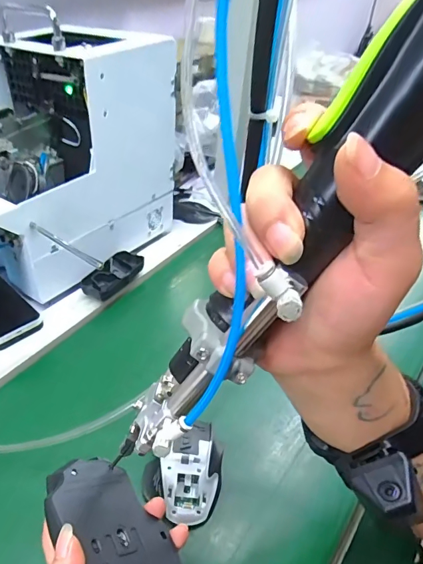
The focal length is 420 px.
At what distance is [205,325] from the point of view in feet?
0.689

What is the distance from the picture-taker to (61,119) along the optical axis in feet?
1.998

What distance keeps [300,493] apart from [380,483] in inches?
7.79

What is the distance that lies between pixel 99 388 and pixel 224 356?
1.292 feet

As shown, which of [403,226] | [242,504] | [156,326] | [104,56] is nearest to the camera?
[403,226]

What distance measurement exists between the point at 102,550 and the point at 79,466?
6.0 cm

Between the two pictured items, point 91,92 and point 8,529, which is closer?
point 8,529

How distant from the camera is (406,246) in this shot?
7.05 inches

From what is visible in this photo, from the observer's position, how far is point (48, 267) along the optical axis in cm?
59.8

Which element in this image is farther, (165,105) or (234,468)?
(165,105)

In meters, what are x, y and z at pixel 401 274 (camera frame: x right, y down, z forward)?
(0.073, 0.000, 0.183)

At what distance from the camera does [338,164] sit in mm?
167

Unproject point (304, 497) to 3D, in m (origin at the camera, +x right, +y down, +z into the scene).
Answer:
(0.093, 0.215, 0.394)

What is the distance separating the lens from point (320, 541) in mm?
367

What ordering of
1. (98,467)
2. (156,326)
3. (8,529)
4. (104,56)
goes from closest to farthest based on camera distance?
1. (98,467)
2. (8,529)
3. (104,56)
4. (156,326)

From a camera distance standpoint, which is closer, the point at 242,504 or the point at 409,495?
the point at 409,495

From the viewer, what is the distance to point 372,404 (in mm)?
243

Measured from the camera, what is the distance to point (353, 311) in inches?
7.62

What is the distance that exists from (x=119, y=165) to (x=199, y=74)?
36.5 cm

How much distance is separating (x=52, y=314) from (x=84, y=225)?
0.438ft

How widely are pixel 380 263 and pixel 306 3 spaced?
1.960 meters

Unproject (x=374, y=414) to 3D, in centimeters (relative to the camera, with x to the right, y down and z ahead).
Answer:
(9.3, 7.9, 24.7)

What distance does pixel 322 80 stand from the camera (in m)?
1.563
